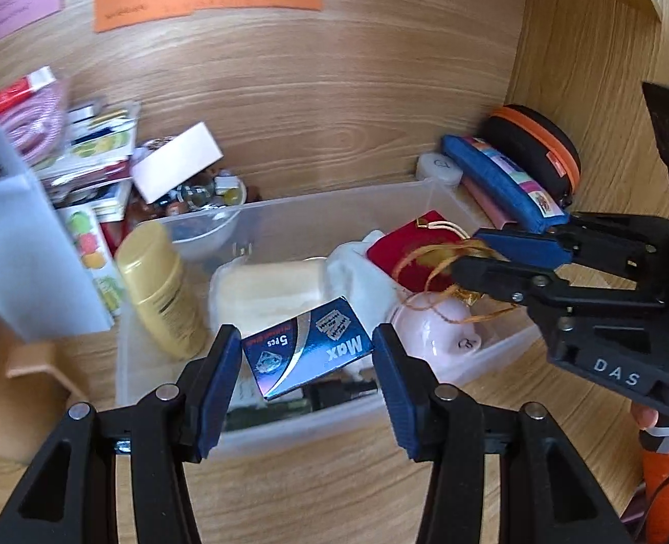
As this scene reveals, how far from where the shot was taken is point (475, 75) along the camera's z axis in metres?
0.34

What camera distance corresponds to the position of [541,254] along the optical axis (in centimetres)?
14.0

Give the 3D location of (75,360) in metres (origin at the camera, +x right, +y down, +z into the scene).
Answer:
(-0.208, 0.077, 0.184)

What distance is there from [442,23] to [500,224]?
0.25 meters

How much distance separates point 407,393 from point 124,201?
215 millimetres

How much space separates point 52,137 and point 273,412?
22.3 centimetres

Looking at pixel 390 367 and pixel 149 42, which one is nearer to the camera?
pixel 390 367

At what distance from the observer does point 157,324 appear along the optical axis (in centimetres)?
15.9

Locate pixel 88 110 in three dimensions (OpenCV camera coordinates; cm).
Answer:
(-18.0, -11.7, 15.6)

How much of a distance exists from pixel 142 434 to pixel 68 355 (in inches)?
8.59

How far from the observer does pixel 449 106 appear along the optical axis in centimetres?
36.4

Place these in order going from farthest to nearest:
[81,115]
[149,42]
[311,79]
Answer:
[311,79]
[149,42]
[81,115]

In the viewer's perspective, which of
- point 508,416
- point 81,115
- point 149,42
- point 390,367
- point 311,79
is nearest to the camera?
point 508,416

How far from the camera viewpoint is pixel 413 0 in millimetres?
237

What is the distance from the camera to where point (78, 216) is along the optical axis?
0.15 meters

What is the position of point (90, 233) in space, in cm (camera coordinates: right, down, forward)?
(-16.4, -2.4, 16.5)

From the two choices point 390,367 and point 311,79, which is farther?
point 311,79

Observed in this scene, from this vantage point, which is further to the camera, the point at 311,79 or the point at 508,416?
the point at 311,79

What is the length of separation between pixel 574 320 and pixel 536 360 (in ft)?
0.59

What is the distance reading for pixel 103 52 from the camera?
16.0cm

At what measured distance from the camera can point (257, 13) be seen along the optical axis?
201 millimetres

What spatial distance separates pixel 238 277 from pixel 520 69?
0.48 m

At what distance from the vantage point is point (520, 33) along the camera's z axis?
0.30 meters
